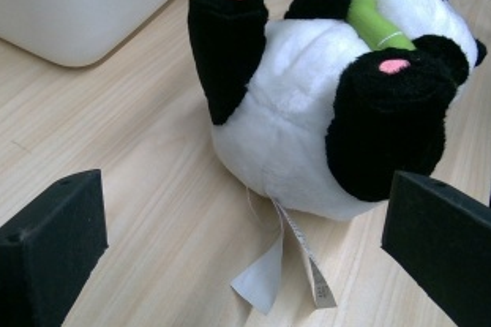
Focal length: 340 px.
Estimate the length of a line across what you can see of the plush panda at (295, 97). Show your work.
Actual size ≈ 12.8 cm
Edge pixels: (207, 100), (458, 94)
Apparent size = √((458 − 207)² + (100 − 94)²) = 251 px
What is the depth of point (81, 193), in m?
0.08
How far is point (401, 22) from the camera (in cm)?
21.4
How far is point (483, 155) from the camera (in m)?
0.30
